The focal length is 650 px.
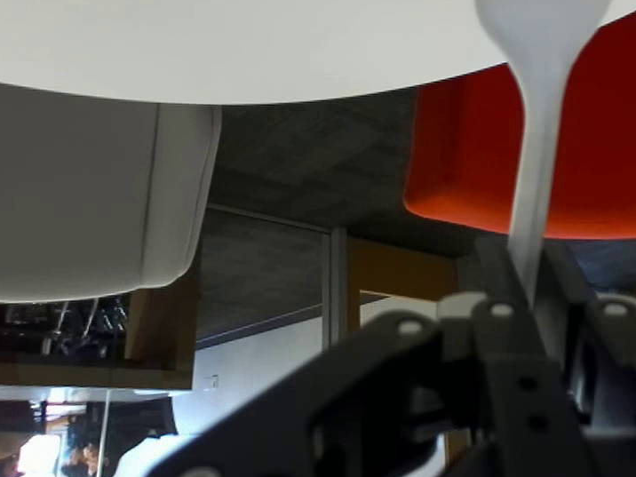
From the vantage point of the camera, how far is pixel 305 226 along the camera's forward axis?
3442mm

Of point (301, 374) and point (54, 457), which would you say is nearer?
point (301, 374)

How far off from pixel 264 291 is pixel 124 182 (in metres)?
3.360

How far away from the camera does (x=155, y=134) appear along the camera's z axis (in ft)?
3.231

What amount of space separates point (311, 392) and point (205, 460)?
20 millimetres

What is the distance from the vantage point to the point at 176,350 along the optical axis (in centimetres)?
310.3

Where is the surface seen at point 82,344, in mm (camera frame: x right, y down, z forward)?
(-1413, 637, 4210)

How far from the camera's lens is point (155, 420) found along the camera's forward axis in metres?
4.751

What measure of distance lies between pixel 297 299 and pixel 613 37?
3611mm

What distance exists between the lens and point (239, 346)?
186.81 inches

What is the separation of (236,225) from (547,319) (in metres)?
3.135

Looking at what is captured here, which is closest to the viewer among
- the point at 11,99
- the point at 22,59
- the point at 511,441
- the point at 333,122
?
the point at 511,441

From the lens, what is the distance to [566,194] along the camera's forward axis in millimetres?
916

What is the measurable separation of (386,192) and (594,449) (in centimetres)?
293.7

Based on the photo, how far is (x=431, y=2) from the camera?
18.77 inches

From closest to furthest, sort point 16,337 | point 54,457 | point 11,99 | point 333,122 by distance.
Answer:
point 11,99 → point 333,122 → point 16,337 → point 54,457

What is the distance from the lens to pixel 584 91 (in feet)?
3.021

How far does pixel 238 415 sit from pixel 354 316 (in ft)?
11.095

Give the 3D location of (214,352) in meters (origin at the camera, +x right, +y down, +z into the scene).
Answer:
(-0.760, 0.849, 5.074)

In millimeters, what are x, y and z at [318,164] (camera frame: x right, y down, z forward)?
(6, -310, 2736)

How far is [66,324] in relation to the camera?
13.742ft

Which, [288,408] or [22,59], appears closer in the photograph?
[288,408]

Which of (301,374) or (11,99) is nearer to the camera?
(301,374)
